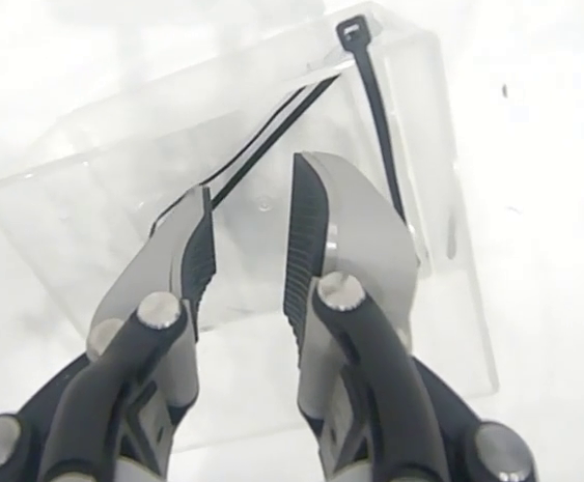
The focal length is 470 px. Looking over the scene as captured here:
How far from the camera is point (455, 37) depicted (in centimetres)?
11.7

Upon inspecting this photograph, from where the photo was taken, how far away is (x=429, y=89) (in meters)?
0.124

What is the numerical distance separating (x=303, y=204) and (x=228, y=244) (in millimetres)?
51

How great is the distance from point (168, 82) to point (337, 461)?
0.319 feet

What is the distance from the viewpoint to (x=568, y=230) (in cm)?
15.3

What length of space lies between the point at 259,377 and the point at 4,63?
0.462 feet

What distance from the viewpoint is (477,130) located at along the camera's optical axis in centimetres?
13.2

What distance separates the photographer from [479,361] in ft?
0.608

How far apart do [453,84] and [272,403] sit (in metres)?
0.139

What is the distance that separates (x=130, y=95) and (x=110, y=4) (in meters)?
0.024

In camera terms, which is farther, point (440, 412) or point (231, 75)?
point (231, 75)

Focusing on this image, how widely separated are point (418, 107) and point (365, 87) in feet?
0.059

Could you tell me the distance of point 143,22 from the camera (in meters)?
0.110

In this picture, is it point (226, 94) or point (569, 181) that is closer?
point (226, 94)

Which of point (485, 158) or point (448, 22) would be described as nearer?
point (448, 22)

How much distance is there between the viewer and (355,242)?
0.095 meters

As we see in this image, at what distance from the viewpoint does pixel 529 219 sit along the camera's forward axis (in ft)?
0.491

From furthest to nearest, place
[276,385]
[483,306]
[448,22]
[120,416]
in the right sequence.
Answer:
[276,385], [483,306], [448,22], [120,416]

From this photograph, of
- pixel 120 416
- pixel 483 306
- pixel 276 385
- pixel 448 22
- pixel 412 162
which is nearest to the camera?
pixel 120 416

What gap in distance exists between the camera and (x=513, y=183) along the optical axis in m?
0.142

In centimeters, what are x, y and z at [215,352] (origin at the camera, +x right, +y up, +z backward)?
(-3.0, -4.1, -17.9)

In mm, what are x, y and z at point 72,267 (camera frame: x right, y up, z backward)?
(-76, -9, -154)

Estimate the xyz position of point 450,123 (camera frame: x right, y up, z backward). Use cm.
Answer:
(4.4, 3.4, -13.0)
